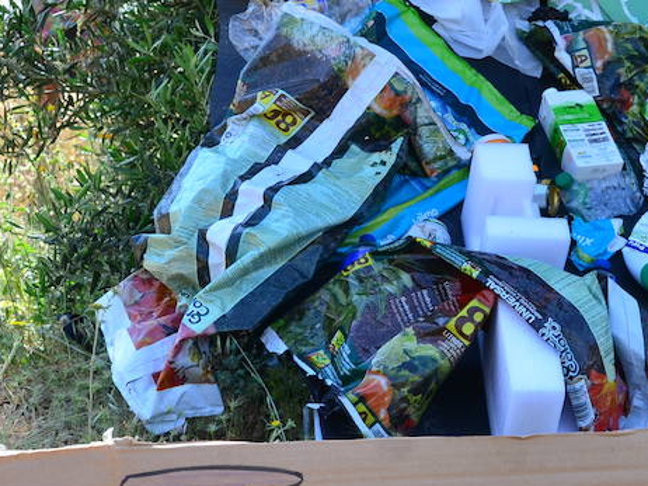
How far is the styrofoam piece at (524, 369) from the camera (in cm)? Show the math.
Edges: (505, 303), (519, 436)
Actual size ≈ 28.8 cm
Apparent size = √((519 − 505)² + (436 − 303)²) = 134 px
Focal length ≈ 1470 px
Depth = focal length × actual size ÷ apparent size = 1470 × 28.8 ÷ 134 = 315.9 cm
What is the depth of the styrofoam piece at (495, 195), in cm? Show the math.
Edges: (497, 136), (478, 249)
Actual size ≈ 27.3 cm
Apparent size = √((497 − 478)² + (249 − 136)²) = 115 px
Depth = focal length × actual size ÷ apparent size = 1470 × 27.3 ÷ 115 = 349.0 cm
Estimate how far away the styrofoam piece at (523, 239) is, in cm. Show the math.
Edges: (482, 227), (570, 245)
Actual size ≈ 20.9 cm
Apparent size = √((570 − 482)² + (245 − 227)²) = 90 px
Depth = focal length × actual size ÷ apparent size = 1470 × 20.9 ÷ 90 = 341.4 cm
